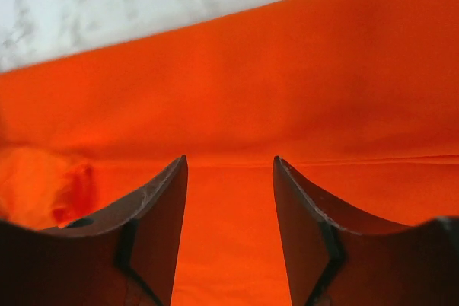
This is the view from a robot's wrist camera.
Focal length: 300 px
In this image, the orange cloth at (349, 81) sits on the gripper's right.
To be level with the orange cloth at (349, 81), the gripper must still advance 64 mm.
